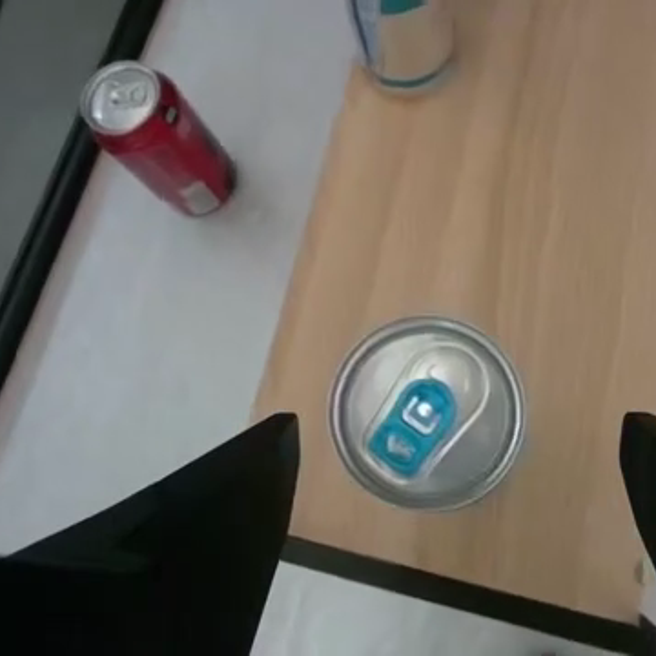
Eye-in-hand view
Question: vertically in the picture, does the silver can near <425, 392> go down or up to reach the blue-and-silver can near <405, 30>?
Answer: up

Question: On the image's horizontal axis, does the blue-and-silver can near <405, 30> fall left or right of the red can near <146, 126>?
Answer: right

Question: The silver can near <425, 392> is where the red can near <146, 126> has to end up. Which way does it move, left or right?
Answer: right

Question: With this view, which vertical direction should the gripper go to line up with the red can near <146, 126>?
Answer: up

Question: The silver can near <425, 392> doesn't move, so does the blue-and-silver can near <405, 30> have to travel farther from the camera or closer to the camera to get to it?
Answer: closer

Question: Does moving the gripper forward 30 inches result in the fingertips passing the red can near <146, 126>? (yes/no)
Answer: Yes

